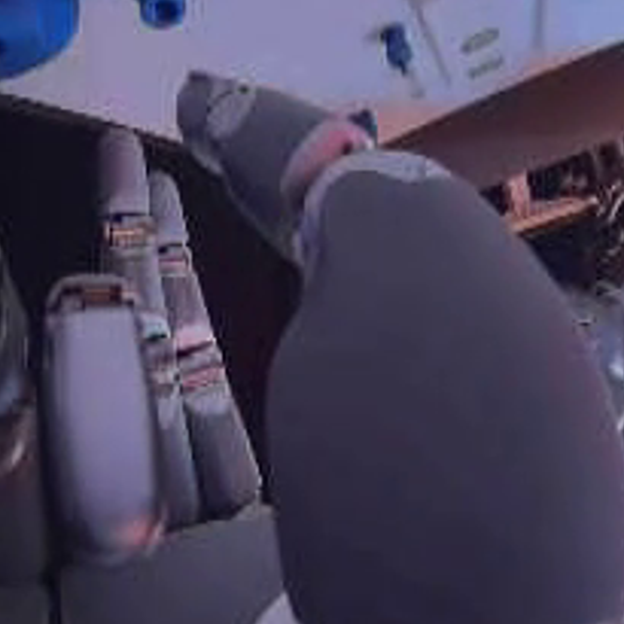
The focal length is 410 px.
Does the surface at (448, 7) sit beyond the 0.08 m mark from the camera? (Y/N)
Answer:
Y
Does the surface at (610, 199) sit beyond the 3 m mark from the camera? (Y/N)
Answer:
N
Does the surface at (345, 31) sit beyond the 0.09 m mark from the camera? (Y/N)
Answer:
Y
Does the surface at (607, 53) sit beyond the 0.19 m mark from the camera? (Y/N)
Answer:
Y
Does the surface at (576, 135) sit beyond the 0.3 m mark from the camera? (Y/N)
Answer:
Y
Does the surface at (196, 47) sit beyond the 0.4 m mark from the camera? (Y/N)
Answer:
N
